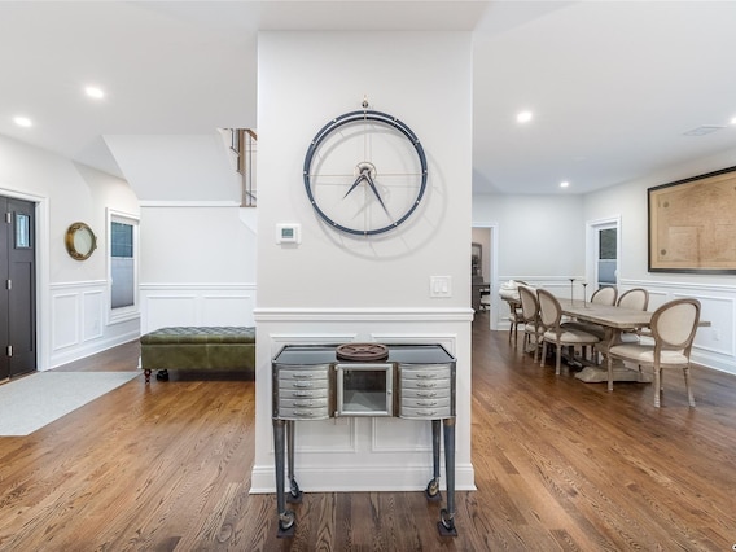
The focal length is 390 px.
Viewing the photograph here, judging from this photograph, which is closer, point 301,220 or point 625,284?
point 301,220

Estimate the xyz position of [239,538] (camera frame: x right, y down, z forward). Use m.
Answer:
(-0.60, 1.23, 1.81)

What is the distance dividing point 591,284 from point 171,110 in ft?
23.7

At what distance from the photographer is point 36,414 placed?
3.25 m

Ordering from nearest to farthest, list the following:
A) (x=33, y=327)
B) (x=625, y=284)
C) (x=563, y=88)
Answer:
(x=563, y=88)
(x=33, y=327)
(x=625, y=284)

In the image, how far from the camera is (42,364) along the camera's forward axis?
455 cm

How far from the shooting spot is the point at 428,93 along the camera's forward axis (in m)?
2.17

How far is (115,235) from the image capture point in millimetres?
6033

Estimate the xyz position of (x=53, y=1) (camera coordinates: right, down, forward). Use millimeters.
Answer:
(-1637, -1428, 2006)

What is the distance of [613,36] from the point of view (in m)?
2.31

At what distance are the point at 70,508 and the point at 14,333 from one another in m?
3.28

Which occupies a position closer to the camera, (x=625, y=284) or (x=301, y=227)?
(x=301, y=227)

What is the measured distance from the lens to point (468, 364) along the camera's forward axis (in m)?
2.19

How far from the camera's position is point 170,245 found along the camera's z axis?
16.8 ft

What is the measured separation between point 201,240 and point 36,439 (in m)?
2.89

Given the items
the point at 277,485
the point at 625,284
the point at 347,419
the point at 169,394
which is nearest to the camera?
the point at 277,485

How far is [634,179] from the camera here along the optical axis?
19.9ft

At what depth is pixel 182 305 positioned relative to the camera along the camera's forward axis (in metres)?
5.12

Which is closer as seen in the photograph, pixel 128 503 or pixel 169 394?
pixel 128 503

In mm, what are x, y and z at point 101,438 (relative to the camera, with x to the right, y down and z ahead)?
(-1945, 1186, 2816)

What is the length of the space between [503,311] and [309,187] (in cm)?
626

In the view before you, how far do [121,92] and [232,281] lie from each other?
2.66m

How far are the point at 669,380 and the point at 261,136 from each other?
15.8 feet
